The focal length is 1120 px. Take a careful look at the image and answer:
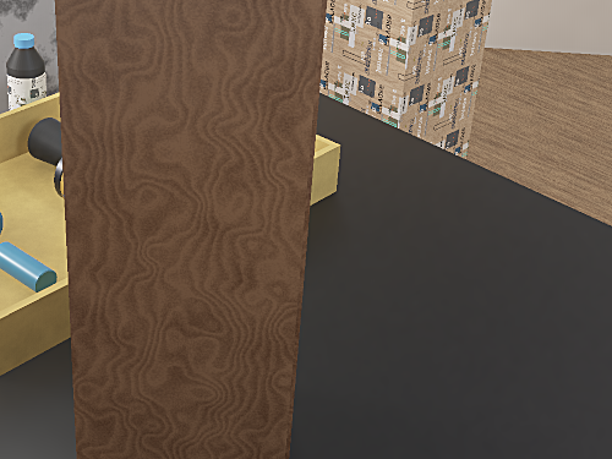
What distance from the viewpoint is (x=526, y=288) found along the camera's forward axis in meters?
1.449

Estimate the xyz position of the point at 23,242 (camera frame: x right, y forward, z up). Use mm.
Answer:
(-368, 1448, -18)

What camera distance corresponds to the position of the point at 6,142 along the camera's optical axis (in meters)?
1.616

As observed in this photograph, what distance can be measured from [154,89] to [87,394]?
0.866ft

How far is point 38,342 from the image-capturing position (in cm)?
125.3

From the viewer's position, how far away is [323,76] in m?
2.731

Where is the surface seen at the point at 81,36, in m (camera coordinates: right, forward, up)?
(-0.141, 0.699, 0.122)

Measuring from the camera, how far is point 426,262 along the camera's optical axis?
1.483 m

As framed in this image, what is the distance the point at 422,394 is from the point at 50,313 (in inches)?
16.69

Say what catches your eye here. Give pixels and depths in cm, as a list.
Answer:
- cylinder (23,267): 134.8 cm
- bottle (25,72): 168.0 cm

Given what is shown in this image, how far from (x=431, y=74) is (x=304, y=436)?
62.27 inches

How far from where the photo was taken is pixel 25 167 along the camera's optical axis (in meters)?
1.618

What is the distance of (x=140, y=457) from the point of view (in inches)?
34.91

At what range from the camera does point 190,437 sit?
0.876m
